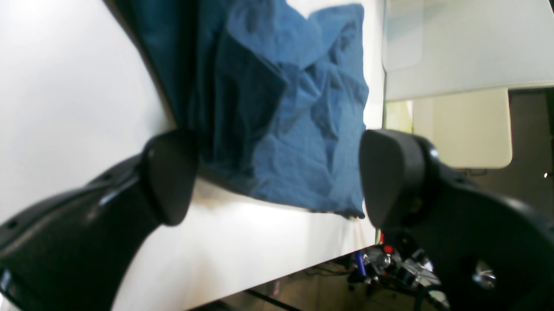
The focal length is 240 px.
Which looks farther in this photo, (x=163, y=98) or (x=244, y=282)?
(x=244, y=282)

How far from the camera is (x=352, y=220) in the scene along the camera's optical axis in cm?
46.4

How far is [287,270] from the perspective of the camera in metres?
0.286

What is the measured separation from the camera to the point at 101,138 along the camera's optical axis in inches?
4.93

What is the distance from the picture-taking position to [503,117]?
1294 millimetres

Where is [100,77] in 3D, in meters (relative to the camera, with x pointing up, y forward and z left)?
(0.043, 0.125, 0.098)

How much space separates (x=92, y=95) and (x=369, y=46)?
667mm

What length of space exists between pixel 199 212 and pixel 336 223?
28.2 cm

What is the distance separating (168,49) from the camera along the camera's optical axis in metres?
0.156

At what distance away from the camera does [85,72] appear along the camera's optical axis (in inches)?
4.73

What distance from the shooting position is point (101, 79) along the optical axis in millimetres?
126

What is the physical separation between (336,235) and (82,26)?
403mm

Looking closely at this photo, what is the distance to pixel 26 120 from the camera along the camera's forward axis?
0.101 meters

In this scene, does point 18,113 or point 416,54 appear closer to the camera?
point 18,113

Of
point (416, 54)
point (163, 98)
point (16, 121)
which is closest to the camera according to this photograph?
point (16, 121)

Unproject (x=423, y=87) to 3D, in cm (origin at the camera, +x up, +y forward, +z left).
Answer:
(21.4, 70.8, -43.1)

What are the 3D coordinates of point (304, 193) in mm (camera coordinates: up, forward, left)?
(-45, 302, -29)

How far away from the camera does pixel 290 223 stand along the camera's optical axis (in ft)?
0.952

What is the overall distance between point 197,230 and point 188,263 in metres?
0.023

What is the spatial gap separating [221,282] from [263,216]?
2.90 inches

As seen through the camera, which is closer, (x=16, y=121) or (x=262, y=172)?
(x=16, y=121)

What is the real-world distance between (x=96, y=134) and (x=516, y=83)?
0.855m

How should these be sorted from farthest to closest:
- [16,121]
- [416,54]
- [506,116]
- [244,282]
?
[506,116], [416,54], [244,282], [16,121]
